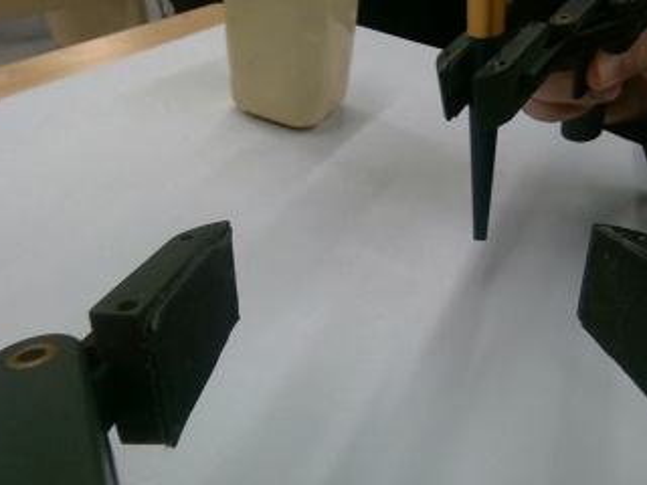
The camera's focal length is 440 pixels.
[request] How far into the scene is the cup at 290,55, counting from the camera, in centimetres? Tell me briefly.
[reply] It's roughly 32.1 centimetres from the lens.
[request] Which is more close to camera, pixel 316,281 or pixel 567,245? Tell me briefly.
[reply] Pixel 316,281.
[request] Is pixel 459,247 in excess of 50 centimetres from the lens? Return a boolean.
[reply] False
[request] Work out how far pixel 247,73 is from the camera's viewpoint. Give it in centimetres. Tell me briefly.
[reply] It's 34.4 centimetres away.
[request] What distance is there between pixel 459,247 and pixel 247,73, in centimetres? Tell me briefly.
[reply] 20.9 centimetres or so.
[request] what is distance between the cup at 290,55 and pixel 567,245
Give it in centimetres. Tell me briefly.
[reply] That's roughly 23.7 centimetres.
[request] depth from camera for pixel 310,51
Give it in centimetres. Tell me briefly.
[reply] Looks like 31.6 centimetres.
